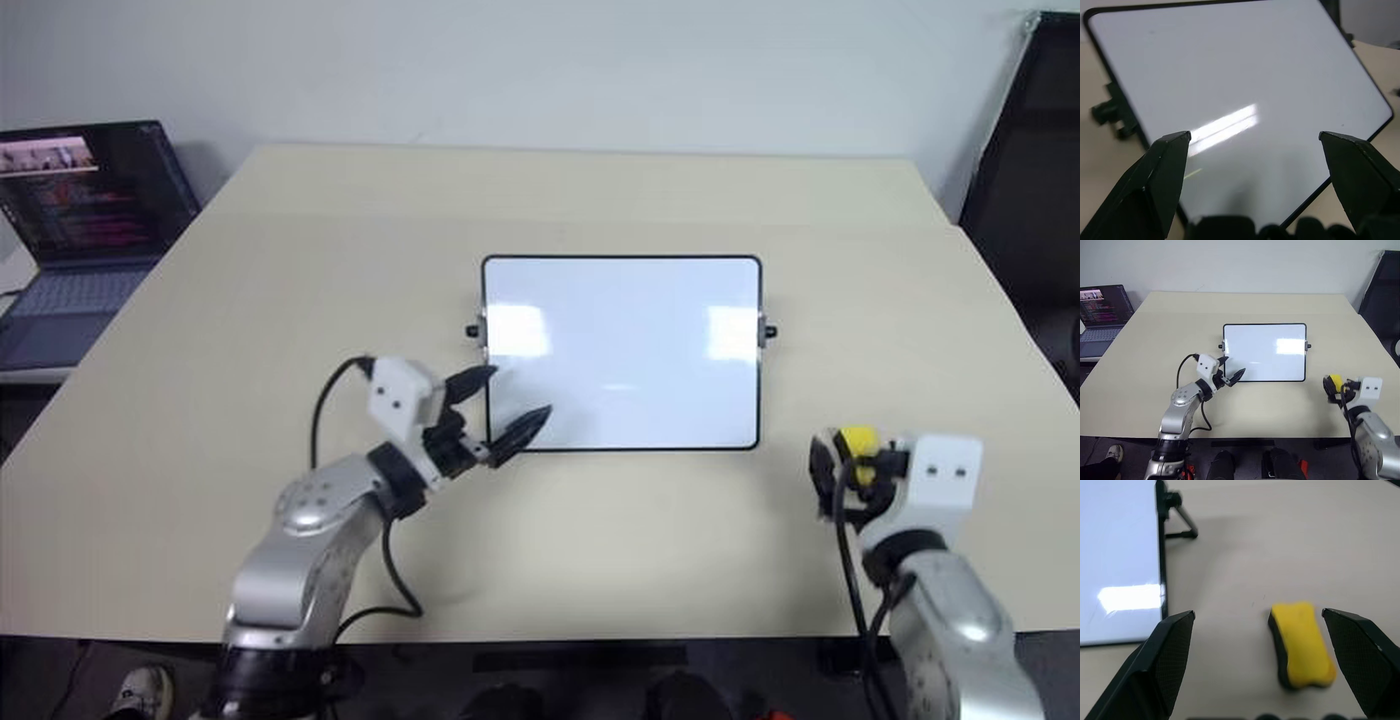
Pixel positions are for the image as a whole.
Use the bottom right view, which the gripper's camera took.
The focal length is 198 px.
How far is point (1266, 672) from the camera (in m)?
0.160
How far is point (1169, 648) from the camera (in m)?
0.069
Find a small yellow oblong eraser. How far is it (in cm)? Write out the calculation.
Position in the image: (1301, 642)
Endpoints: (1293, 603), (1309, 685)
Apparent size = sqrt((1309 - 1293)^2 + (685 - 603)^2) = 84 px
Real size ≈ 6.9 cm
Depth = focal length * real size / apparent size = 198 * 6.9 / 84 = 16.3 cm
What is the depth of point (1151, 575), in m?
0.171
